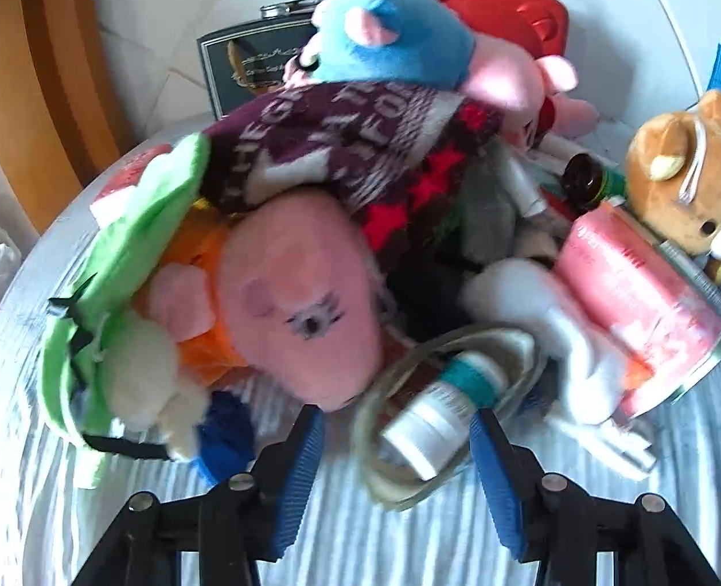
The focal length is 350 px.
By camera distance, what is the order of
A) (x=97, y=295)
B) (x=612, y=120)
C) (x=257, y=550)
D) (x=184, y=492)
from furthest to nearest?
1. (x=612, y=120)
2. (x=184, y=492)
3. (x=97, y=295)
4. (x=257, y=550)

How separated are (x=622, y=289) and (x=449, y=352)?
0.358 feet

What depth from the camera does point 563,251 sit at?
0.195 metres

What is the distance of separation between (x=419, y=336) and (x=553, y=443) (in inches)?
4.16

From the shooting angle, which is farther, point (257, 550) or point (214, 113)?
point (214, 113)

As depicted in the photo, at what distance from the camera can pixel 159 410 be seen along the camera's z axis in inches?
5.25

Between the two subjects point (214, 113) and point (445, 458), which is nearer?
point (445, 458)

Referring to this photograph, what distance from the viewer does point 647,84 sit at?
46.2 cm

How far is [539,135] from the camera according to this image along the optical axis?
36.1cm

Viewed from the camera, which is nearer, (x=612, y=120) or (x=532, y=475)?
(x=532, y=475)

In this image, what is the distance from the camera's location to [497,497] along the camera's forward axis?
2.88 inches

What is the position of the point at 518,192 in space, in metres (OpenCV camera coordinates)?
(0.102, -0.068, 0.209)

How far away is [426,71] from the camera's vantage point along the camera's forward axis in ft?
0.613

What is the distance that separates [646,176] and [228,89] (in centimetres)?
60.1

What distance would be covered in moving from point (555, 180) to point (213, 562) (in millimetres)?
378

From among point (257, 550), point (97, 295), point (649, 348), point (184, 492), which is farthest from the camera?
point (184, 492)

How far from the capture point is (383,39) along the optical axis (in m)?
0.160

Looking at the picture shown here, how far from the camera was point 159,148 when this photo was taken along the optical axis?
0.400 m

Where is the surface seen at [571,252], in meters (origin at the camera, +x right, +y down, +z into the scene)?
(0.128, -0.027, 0.188)

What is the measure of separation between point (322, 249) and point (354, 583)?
16.6 centimetres

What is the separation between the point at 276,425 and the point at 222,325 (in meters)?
0.073

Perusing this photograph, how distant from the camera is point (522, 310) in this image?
182mm

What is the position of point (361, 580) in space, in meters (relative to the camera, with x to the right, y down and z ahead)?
(-0.003, 0.144, 0.135)
